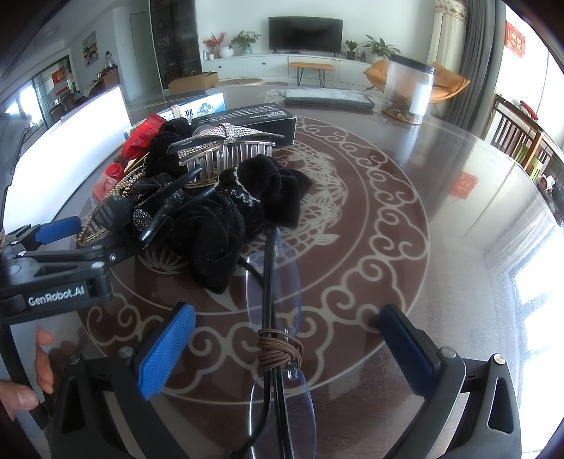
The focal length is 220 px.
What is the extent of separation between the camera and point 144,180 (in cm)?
12.5

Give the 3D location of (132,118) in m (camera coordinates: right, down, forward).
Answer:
(-0.353, -0.286, 0.346)

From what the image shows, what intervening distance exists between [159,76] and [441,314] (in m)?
3.91

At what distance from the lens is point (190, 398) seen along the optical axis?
8.4cm

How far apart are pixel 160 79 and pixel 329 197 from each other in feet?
12.43

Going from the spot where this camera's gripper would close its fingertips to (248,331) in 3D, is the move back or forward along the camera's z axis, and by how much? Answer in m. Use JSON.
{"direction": "back", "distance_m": 0.021}

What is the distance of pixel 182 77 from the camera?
80.33 inches

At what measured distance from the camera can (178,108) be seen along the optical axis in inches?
8.30

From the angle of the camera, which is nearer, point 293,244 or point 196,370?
point 196,370

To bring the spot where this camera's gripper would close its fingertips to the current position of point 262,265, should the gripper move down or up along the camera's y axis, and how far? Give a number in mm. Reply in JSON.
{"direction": "up", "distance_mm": 23}

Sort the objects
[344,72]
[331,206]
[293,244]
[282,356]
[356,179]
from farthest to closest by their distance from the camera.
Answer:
[344,72] → [356,179] → [331,206] → [293,244] → [282,356]

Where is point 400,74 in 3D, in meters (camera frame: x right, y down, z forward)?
(0.189, -0.277, 0.238)

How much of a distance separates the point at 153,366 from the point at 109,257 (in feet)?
0.25

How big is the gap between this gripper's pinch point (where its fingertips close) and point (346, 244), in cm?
5.5

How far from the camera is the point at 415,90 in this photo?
0.24 metres

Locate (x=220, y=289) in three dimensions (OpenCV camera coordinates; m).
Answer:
(-0.037, 0.026, 0.116)

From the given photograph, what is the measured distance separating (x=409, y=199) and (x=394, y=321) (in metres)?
0.12

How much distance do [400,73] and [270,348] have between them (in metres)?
0.41

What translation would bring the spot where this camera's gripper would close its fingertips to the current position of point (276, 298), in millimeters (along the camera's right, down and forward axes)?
(-6, -5, -10)

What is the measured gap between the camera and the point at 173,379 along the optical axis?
0.292 ft

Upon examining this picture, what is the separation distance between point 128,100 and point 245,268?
183.51 inches

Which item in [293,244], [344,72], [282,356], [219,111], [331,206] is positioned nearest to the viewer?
[282,356]

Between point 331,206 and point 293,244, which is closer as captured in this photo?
point 293,244

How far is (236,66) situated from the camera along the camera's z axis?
202.0cm

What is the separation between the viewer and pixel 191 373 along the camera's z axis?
0.302 feet

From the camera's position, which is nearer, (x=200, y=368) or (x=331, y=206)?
(x=200, y=368)

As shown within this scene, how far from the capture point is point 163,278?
12.5 centimetres
